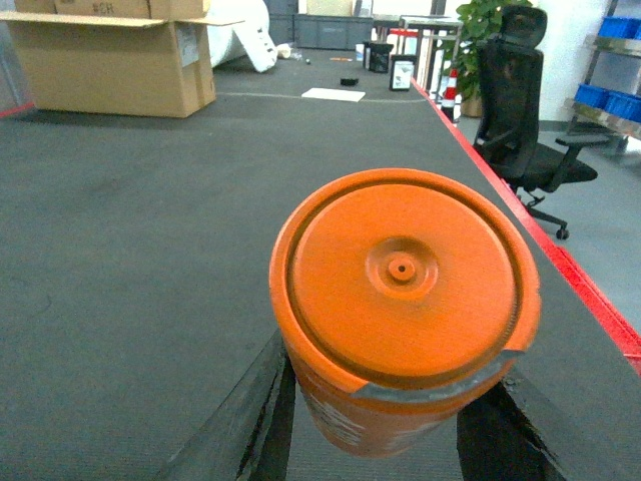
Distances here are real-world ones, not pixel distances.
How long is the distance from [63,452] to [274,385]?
349mm

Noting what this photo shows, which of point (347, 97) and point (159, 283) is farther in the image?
point (347, 97)

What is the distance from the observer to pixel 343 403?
0.067 metres

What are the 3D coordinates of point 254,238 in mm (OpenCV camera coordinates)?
(-110, -17, 608)

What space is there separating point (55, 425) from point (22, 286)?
0.235 metres

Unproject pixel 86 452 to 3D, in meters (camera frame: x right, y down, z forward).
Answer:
(-0.194, 0.163, 0.324)

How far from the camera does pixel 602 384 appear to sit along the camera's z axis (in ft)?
1.311

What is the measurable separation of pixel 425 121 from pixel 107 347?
107.1cm

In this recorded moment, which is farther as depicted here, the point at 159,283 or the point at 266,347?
the point at 159,283

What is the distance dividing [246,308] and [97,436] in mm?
189

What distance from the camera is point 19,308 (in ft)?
1.507

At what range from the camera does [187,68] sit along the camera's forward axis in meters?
1.131

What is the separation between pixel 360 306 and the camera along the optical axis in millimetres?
64

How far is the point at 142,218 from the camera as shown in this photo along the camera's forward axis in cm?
65.0

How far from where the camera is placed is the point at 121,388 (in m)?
0.373

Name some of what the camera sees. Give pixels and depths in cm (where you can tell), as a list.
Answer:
- black office chair (527, 120)
- orange cap (403, 273): 6.5 cm

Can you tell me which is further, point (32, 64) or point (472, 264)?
point (32, 64)

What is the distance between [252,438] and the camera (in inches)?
2.69
